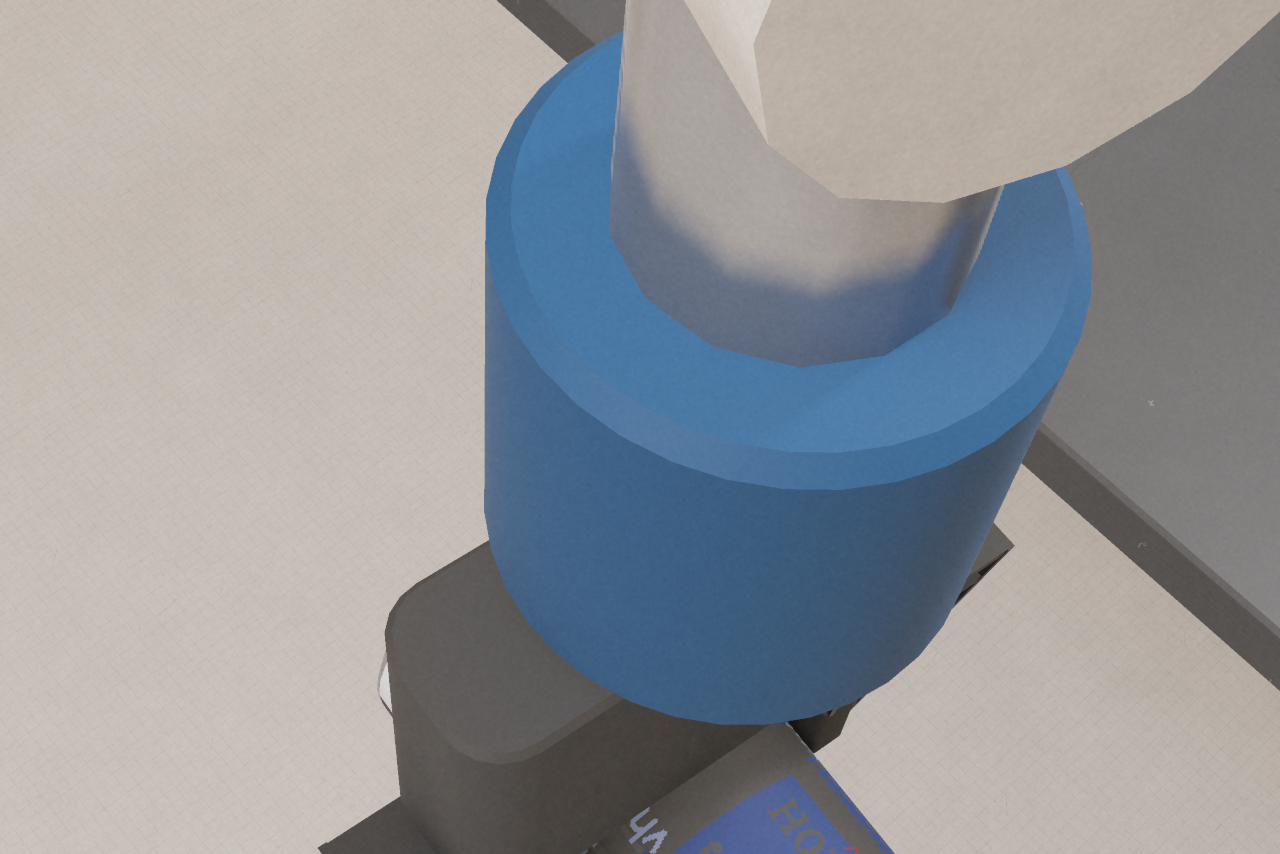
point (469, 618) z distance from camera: 0.27 meters
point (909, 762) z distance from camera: 1.56 meters
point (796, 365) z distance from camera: 0.21 meters
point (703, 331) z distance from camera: 0.21 meters
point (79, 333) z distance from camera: 1.75 meters
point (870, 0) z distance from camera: 0.15 meters
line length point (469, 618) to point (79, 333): 1.56 meters
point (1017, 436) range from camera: 0.22 meters
